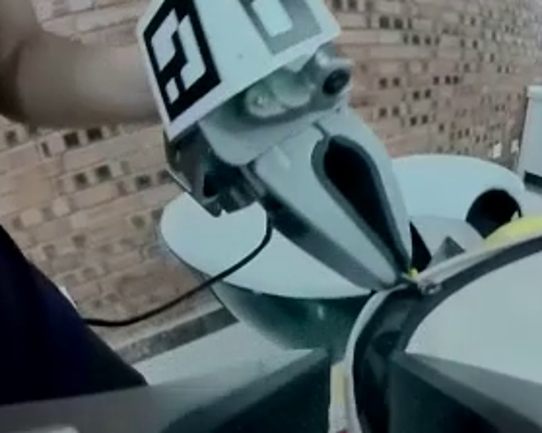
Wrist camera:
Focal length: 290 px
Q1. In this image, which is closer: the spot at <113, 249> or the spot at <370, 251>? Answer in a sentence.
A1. The spot at <370, 251> is closer.

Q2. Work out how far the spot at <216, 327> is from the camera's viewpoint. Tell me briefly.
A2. About 1.309 m from the camera.

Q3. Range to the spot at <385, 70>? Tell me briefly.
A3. Looks like 1.026 m.

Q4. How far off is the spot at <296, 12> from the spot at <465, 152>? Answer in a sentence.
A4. I'd say 1.669 m.

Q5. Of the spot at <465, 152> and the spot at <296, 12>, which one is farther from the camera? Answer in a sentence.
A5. The spot at <465, 152>, it's more distant.

